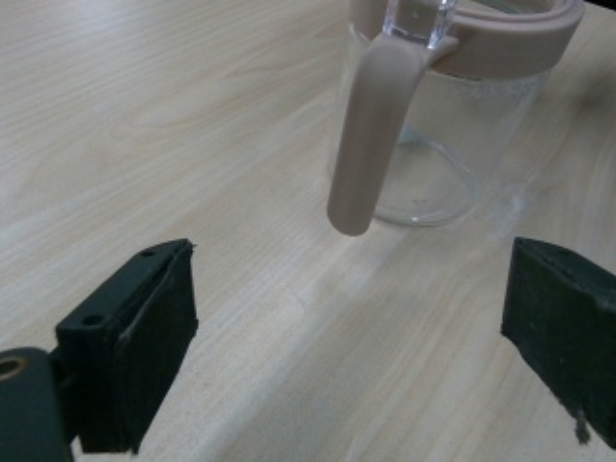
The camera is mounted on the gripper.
**Question:** Can you tell how far the point at (x=226, y=56) is from the camera in cm?
**Answer:** Approximately 27.9 cm.

**Question:** Can you tell how far the point at (x=586, y=203) is from the camera in cm?
**Answer:** Approximately 21.6 cm.

**Question:** Can you tell how far the point at (x=528, y=87) is from the camera in cm?
**Answer:** Approximately 14.5 cm.

**Question:** Can you tell how far the point at (x=260, y=430) is from the camera in cm?
**Answer:** Approximately 13.1 cm.

**Question:** Can you tell how far the point at (x=501, y=58) is from the camera in cm?
**Answer:** Approximately 12.7 cm.

